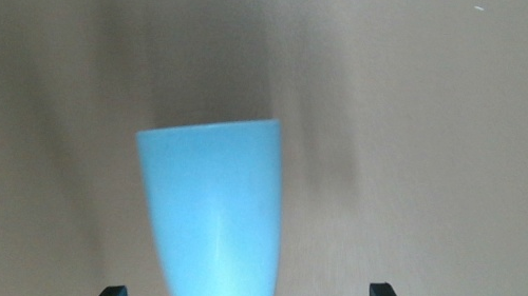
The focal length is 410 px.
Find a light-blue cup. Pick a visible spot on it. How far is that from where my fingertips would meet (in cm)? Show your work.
Where the fingertips would meet: at (250, 292), depth ≈ 16.4 cm
Light-blue cup: at (212, 176), depth ≈ 18.3 cm
Ahead = object depth − fingertip depth = 18.3 − 16.4 = 1.9 cm
Right of the fingertips ≈ -1.8 cm
Down from the fingertips ≈ -4.5 cm
Total distance = √(ahead² + right² + down²) = √(1.9² + (-1.8)² + (-4.5)²) = 5.2 cm
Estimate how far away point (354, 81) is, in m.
0.249
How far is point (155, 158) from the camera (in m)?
0.187
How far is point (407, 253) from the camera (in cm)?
25.4
